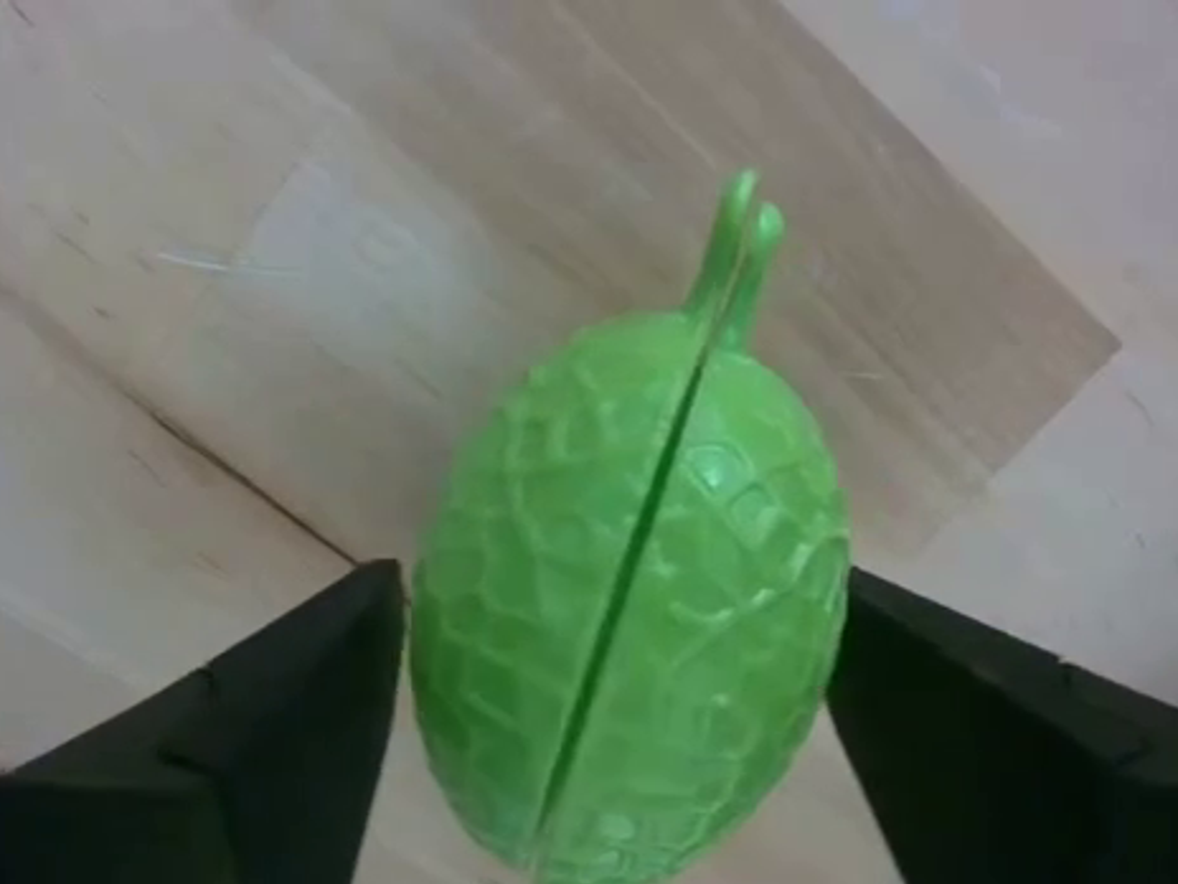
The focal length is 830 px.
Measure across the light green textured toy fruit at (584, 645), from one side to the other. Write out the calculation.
Real size ~ 5.7 cm
Opposite edges: (437, 784), (817, 425)
Size in pixels = sqrt((817 - 437)**2 + (784 - 425)**2) = 523 px
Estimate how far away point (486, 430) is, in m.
0.09
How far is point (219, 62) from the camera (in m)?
0.10
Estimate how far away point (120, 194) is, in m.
0.11
